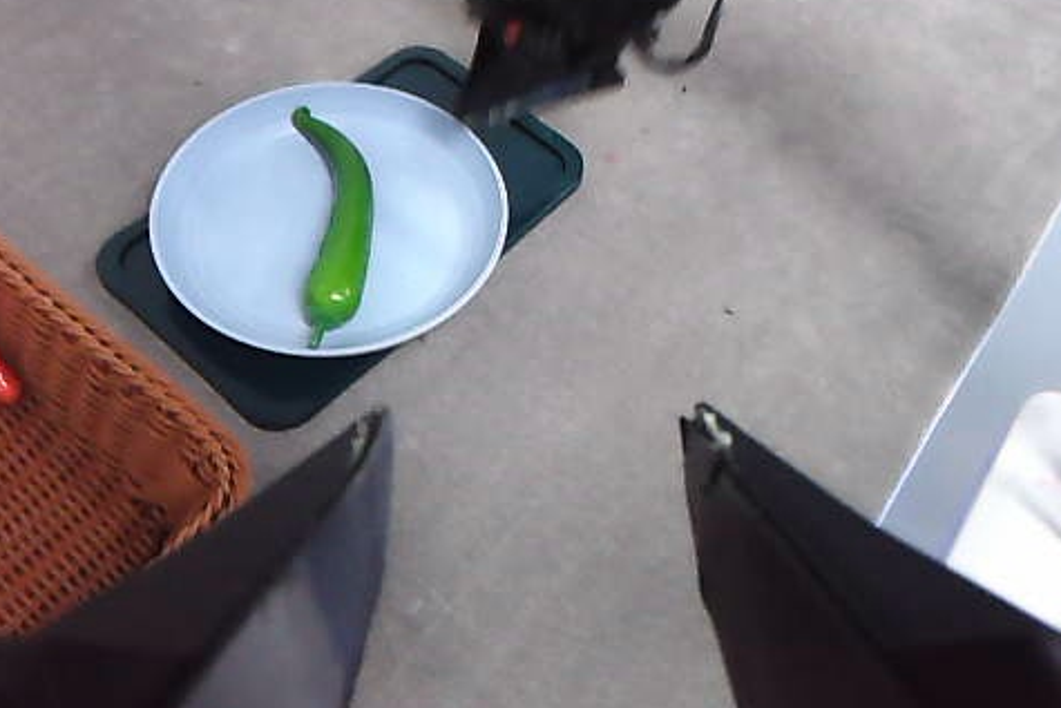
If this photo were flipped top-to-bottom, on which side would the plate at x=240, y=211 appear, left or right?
left

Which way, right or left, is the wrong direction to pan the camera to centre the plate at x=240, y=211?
right

